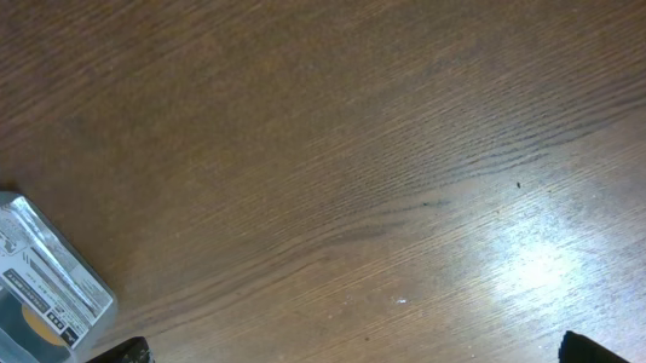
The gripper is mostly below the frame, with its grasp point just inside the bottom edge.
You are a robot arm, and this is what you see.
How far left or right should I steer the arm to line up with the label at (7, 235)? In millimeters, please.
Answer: 197 mm to the left
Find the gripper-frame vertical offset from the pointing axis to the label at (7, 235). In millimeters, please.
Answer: 34 mm down
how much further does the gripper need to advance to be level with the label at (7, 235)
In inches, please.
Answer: 5.1 in
